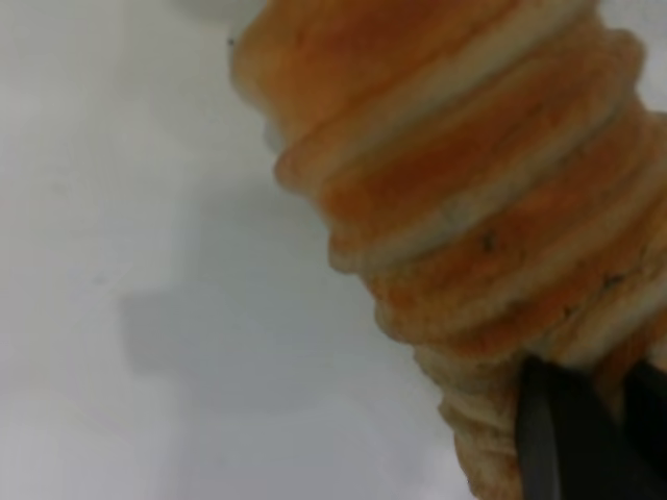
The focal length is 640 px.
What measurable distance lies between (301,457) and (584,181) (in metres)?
0.101

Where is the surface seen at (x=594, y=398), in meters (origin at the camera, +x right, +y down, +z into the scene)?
(0.042, 0.023, 0.107)

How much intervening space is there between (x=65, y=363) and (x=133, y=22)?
80 millimetres

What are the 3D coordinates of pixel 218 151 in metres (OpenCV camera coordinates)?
(-0.026, -0.023, 0.138)

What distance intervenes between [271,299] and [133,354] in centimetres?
3.6

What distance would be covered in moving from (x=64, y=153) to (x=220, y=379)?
6.3cm

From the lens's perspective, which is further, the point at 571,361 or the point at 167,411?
the point at 167,411

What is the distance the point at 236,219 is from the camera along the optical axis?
143 mm

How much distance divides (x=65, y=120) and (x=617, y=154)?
108mm

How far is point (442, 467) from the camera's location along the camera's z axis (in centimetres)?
16.9

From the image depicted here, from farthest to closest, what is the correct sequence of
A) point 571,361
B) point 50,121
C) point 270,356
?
point 270,356 > point 50,121 > point 571,361

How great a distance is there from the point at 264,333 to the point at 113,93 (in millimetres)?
63

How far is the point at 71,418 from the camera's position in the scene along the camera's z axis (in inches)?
6.22

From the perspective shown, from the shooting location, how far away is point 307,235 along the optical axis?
0.146m

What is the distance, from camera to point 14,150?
13.6cm

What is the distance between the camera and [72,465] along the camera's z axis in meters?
0.163

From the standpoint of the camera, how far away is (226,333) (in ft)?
0.502

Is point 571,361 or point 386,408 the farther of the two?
point 386,408

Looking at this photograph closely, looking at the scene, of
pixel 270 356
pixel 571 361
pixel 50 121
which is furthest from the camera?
pixel 270 356

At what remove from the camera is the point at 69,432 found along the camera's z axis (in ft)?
0.523

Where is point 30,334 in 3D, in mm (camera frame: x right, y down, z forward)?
(-72, 18, 150)

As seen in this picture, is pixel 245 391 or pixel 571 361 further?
pixel 245 391

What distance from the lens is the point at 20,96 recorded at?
0.132 metres
